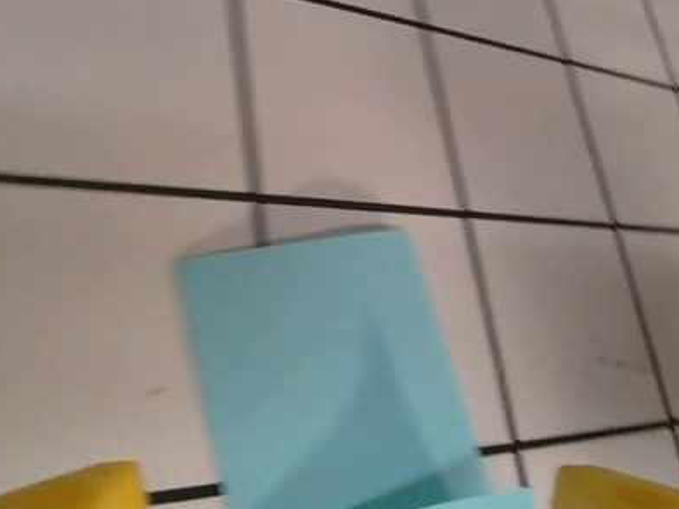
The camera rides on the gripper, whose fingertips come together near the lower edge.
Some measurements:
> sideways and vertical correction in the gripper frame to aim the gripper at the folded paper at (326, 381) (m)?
left: 0.006 metres and down: 0.077 metres
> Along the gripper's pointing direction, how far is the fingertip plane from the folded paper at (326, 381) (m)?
~0.127 metres
